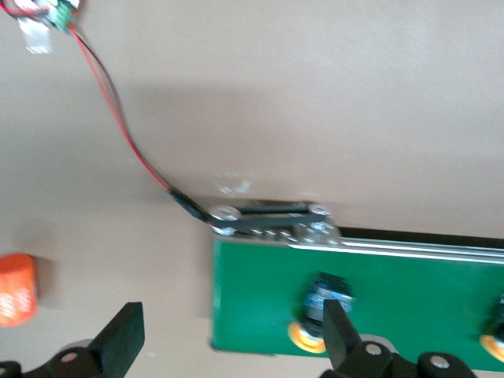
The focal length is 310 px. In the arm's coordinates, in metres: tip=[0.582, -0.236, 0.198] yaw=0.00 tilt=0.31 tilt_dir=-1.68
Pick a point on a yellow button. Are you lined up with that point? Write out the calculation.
Yellow button: pixel (305, 340)
Going straight down, the gripper lands at: (251, 177)
Gap right in the picture ≈ 0.062 m
Gap up in the picture ≈ -0.163 m
Picture right, in the arm's axes = (cos(yaw), sin(yaw)) = (cos(0.00), sin(0.00)) = (1.000, 0.000)
Picture up, in the arm's axes = (-sin(yaw), cos(yaw)) = (0.000, 1.000)
Move = gap right × picture right + gap up × picture up = 0.062 × (1.000, 0.000) + (-0.163) × (0.000, 1.000) = (0.062, -0.163) m
New position = tip + move = (0.582, -0.236) + (0.062, -0.163) = (0.644, -0.399) m
Length of the move = √(0.062² + (-0.163)²) = 0.174 m
Lined up (within 0.02 m)? 0.174 ≥ 0.02, so no
